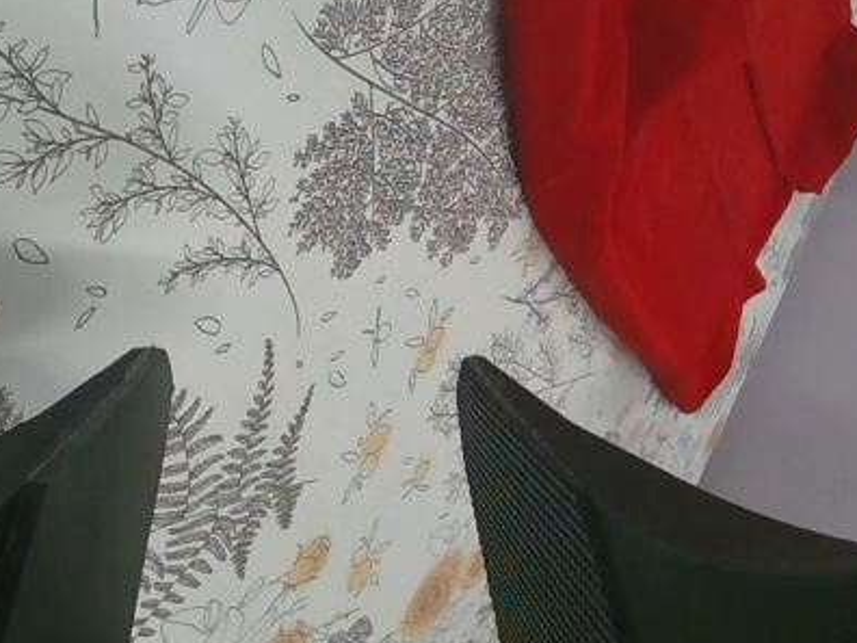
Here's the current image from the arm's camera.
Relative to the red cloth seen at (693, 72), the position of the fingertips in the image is lower.
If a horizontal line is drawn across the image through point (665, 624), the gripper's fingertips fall above it.
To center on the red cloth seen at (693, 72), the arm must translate right.
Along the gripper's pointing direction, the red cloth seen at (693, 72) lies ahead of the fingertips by 5.2 inches.
